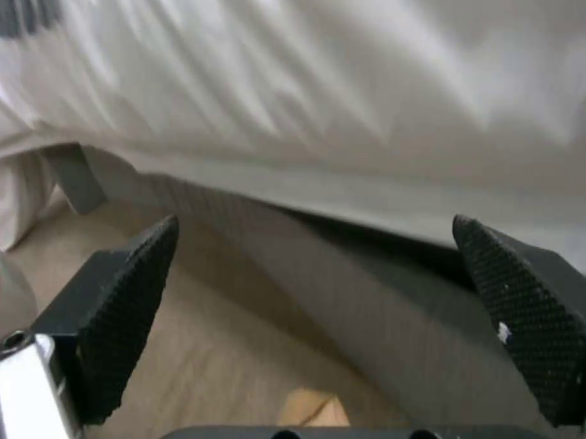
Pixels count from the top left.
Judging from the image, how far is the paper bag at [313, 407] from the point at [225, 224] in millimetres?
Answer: 357 millimetres
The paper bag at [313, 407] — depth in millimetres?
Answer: 440 millimetres
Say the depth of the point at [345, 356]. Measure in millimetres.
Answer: 509 millimetres
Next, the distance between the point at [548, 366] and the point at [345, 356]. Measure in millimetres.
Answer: 454 millimetres
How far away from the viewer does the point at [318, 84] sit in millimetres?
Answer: 261 millimetres
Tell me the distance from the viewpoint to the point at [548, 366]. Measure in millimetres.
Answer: 78 millimetres
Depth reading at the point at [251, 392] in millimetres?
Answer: 489 millimetres
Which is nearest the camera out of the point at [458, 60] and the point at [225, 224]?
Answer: the point at [458, 60]
